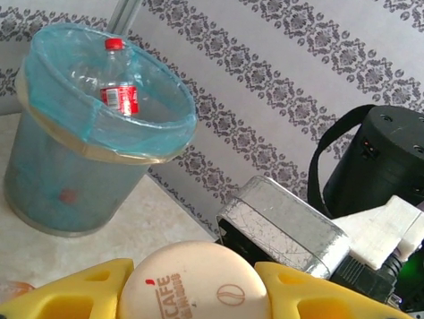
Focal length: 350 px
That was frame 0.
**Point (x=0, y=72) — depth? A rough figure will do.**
67 cm.

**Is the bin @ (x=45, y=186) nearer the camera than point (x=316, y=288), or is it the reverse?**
Point (x=316, y=288).

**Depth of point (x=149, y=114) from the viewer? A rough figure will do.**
66 cm.

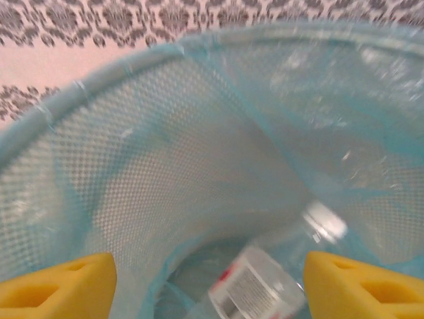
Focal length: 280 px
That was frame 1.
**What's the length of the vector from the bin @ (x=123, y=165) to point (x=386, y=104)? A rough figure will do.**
14 cm.

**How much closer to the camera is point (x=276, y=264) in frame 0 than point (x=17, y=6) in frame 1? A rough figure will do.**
19 cm.

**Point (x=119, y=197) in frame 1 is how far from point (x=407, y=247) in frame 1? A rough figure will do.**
19 cm.

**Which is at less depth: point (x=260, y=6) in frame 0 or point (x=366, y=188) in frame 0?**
Point (x=366, y=188) in frame 0.

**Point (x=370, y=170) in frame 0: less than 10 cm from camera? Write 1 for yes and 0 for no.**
0

